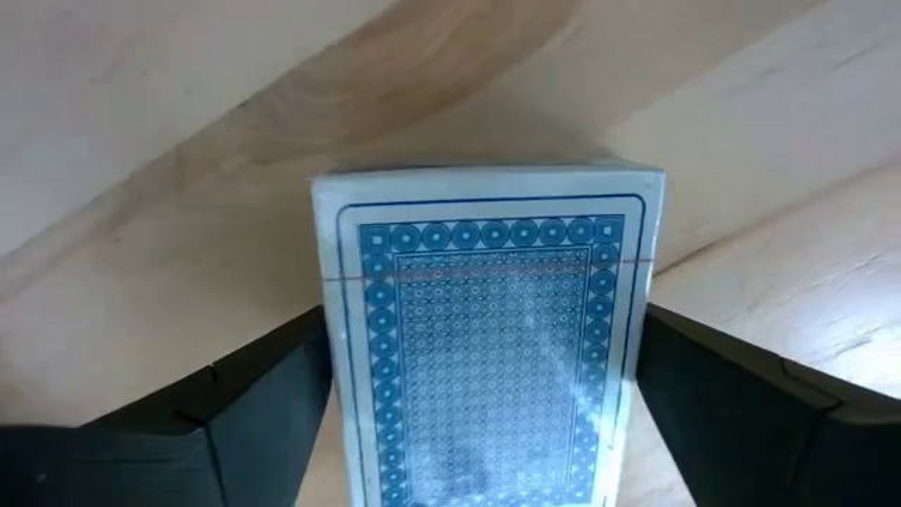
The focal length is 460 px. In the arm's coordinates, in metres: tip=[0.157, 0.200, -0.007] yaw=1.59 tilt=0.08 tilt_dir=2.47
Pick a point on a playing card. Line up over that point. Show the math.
Playing card: pixel (486, 259)
Where the gripper would land: (493, 328)
Offset right in the picture ≈ -0.005 m
Offset up in the picture ≈ 0.022 m
Picture right, in the arm's axes = (cos(yaw), sin(yaw)) = (cos(1.59), sin(1.59)) = (-0.019, 1.000)
Picture up, in the arm's axes = (-sin(yaw), cos(yaw)) = (-1.000, -0.019)
Move = offset right × picture right + offset up × picture up = -0.005 × (-0.019, 1.000) + 0.022 × (-1.000, -0.019) = (-0.022, -0.005) m
Goal = tip + move = (0.157, 0.200) + (-0.022, -0.005) = (0.135, 0.195) m
Length of the move = √((-0.022)² + (-0.005)²) = 0.023 m
Already lined up (within 0.02 m)? 0.023 ≥ 0.02, so no
